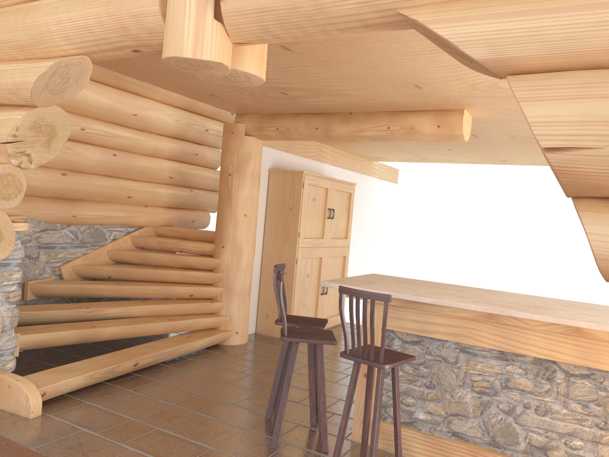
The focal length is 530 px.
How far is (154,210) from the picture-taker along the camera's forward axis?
7.43 m

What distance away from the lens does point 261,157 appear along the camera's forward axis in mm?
7517

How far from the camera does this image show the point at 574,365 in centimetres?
354

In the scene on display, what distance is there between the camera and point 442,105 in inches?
215

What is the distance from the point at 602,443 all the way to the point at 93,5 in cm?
439

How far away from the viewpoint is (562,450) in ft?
11.7

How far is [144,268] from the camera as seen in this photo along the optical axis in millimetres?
6778

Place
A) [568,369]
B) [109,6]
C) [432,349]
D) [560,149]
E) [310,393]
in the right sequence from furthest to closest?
[310,393] → [432,349] → [568,369] → [109,6] → [560,149]

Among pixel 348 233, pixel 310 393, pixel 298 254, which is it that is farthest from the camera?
pixel 348 233

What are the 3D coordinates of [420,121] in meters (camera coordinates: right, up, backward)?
(1.27, 1.17, -5.75)

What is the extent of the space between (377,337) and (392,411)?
58cm

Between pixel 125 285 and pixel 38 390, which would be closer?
pixel 38 390

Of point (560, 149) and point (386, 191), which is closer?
point (560, 149)

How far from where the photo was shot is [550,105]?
2033 millimetres

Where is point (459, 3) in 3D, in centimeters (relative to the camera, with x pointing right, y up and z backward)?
(69, 101, -236)

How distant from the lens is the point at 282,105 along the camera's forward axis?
6.13m

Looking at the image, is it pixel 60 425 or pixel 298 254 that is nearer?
pixel 60 425

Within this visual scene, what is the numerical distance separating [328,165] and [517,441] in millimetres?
6314

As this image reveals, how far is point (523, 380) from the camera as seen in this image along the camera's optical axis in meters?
3.71

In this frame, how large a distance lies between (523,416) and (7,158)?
4278 mm

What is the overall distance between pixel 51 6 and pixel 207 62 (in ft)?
4.79

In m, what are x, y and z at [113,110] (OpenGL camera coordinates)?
(-2.39, 1.47, -6.58)

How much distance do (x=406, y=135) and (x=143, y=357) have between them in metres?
3.69
